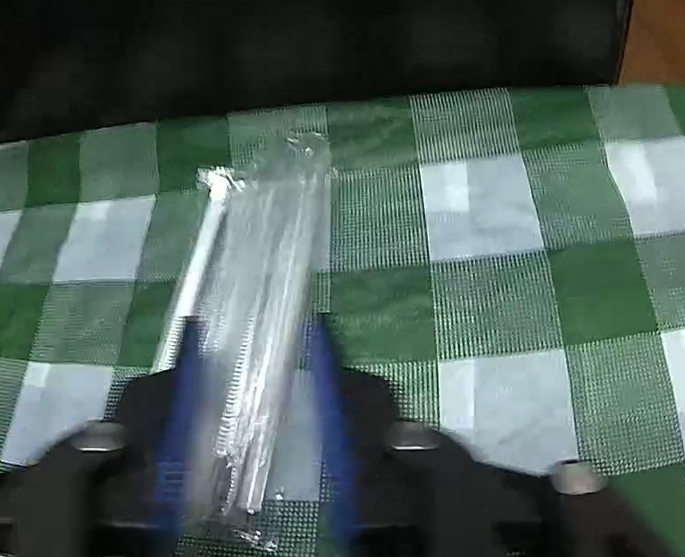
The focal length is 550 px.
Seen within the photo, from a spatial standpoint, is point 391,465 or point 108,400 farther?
point 108,400

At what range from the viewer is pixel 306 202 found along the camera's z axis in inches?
6.22

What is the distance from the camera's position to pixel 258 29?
14.7 centimetres

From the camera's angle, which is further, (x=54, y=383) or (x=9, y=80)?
(x=9, y=80)

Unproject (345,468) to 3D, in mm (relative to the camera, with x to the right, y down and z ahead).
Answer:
(1, 30, 84)

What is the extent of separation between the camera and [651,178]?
0.143 metres

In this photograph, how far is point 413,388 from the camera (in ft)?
0.416

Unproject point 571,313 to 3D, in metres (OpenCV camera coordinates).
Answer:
(0.057, 0.010, 0.129)

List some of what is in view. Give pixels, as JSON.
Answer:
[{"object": "clear plastic wrapper", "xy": [269, 259]}]

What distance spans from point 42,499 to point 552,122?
16.2 centimetres

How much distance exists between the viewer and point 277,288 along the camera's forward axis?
5.72 inches

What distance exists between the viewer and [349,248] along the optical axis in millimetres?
149

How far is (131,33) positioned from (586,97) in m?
0.146

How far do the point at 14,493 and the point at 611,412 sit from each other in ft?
0.397

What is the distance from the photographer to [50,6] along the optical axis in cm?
13.5

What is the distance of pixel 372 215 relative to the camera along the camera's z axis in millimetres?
153

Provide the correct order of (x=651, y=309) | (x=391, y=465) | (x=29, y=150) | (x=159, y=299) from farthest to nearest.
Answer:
(x=29, y=150) > (x=159, y=299) > (x=651, y=309) > (x=391, y=465)

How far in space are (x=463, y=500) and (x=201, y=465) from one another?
2.67 inches
